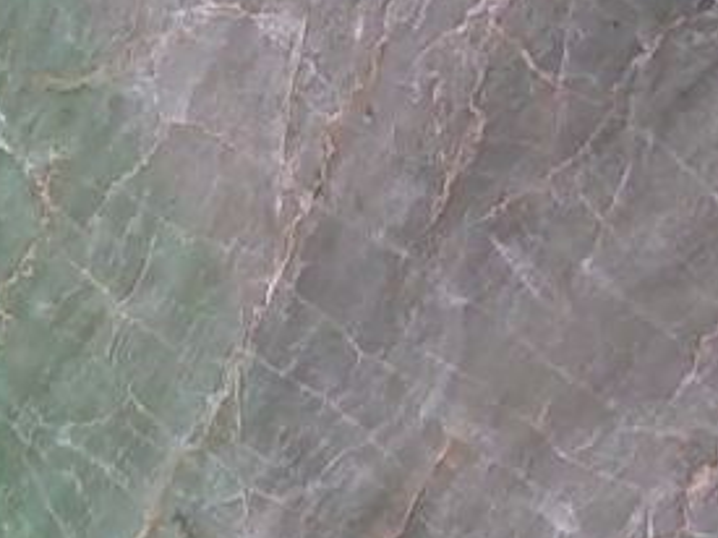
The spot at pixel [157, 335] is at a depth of 8.6 inches.
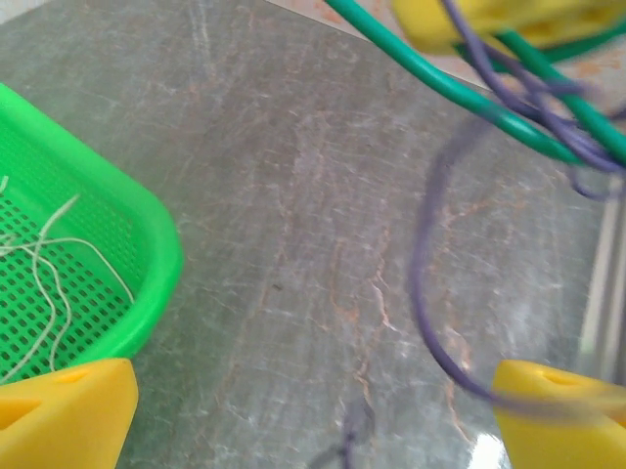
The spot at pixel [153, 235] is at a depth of 8.4 inches.
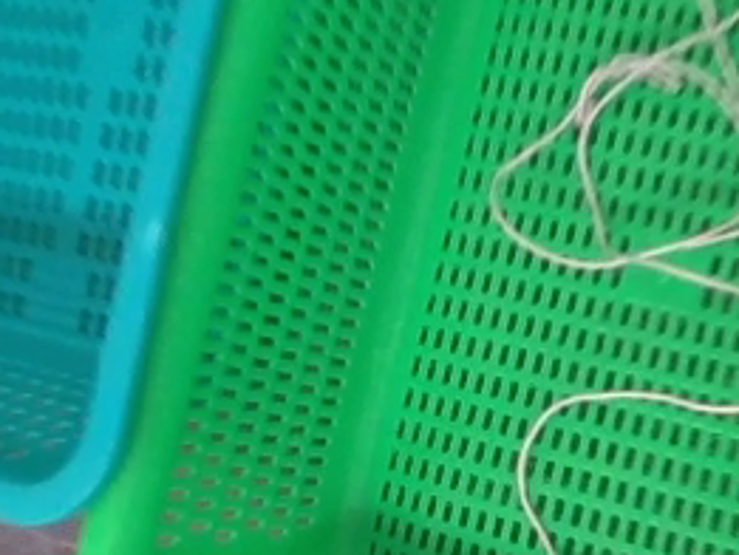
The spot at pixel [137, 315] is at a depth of 13.0 inches.
